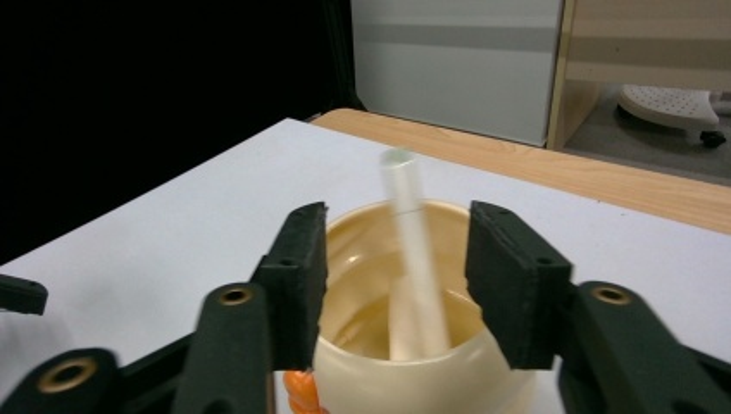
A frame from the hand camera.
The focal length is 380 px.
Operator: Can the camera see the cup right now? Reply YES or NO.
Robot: YES
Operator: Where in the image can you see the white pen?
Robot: [414, 259]
